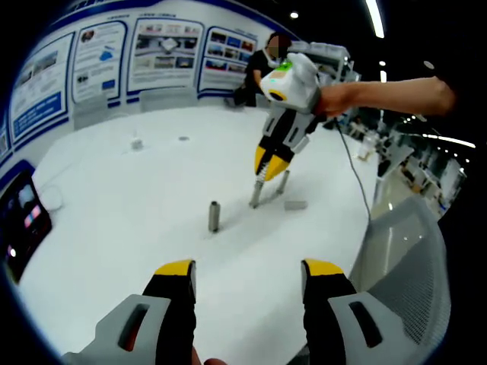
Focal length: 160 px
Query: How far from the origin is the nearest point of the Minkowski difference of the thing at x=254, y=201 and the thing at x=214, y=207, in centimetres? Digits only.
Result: 8.4
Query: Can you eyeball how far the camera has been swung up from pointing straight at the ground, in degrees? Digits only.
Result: 56
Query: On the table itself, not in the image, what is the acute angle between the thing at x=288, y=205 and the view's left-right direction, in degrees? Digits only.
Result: 6
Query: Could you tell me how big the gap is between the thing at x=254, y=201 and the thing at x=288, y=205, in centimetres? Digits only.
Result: 5.7
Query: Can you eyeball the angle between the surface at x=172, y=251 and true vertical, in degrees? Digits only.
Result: 90
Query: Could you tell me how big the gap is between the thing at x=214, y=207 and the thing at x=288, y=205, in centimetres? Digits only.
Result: 14.4
